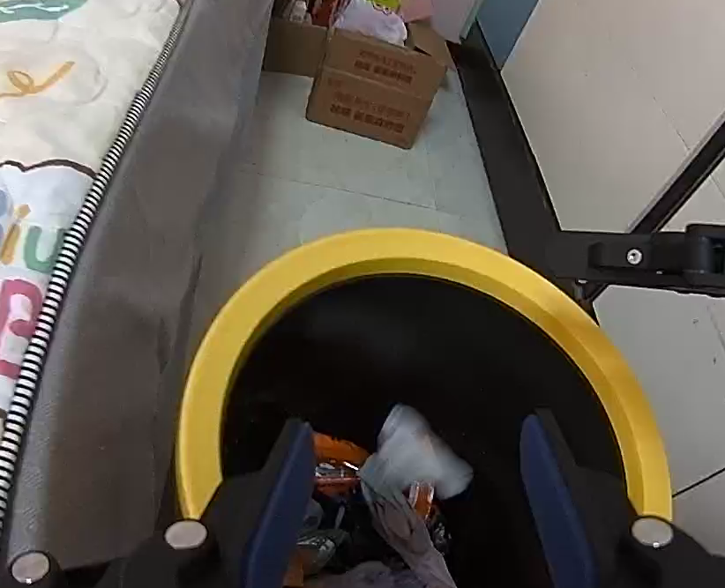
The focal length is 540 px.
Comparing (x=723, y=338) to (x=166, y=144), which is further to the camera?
(x=723, y=338)

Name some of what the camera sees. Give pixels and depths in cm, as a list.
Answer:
- cardboard box (373, 85): 119.5 cm
- trash bin (416, 261): 32.6 cm

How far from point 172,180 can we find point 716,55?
2.434 feet

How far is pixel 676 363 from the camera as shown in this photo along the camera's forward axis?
66.5cm

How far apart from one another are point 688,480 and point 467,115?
3.986 feet

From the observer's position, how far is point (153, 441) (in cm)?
34.8

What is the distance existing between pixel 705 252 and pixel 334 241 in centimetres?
20.6

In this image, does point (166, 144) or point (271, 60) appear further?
point (271, 60)

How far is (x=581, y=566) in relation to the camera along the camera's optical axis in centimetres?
7.3

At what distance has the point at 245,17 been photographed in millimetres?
670

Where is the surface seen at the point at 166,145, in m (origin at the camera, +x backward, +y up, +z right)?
(-0.376, 0.110, -0.148)

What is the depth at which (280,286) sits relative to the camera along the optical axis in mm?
281

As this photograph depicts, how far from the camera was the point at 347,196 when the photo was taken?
3.799 feet

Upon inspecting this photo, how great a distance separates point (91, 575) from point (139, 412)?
0.268m

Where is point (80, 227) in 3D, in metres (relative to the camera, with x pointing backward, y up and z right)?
(-0.250, 0.034, -0.145)

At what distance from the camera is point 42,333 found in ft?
0.698

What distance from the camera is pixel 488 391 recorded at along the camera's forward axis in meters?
0.385

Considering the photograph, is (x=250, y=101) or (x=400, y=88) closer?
(x=250, y=101)
